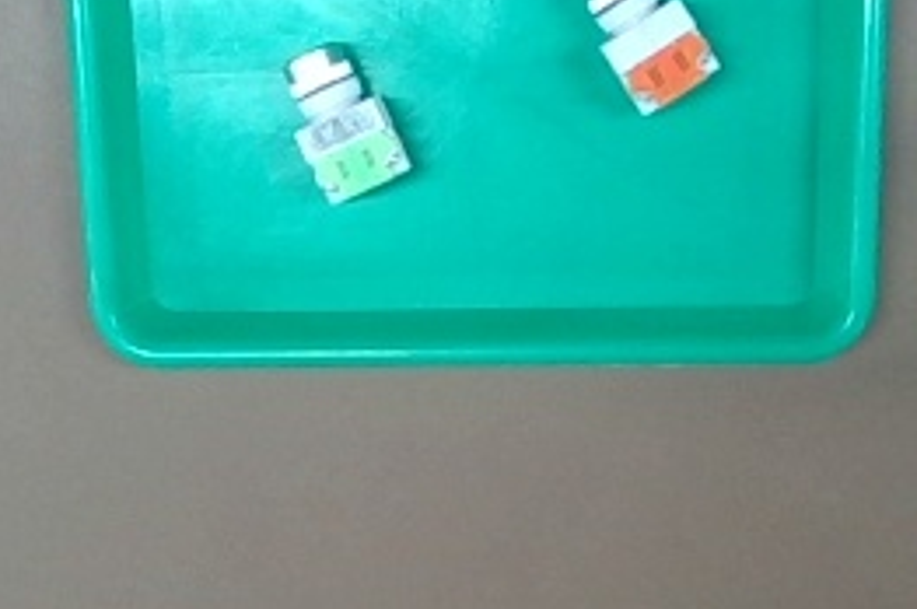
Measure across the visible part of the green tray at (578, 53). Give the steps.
Actual size ≈ 33.7 cm
Opposite edges: (73, 66), (882, 46)
Size in pixels = √((882 - 73)² + (66 - 46)²) = 809 px
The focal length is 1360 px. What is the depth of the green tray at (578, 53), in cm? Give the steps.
Depth = focal length × actual size / size in pixels = 1360 × 33.7 / 809 = 56.7 cm
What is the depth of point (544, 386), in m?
0.61
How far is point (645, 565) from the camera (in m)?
0.63
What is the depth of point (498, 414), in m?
0.62
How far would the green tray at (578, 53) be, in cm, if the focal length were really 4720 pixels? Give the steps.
Depth = focal length × actual size / size in pixels = 4720 × 33.7 / 809 = 196.6 cm
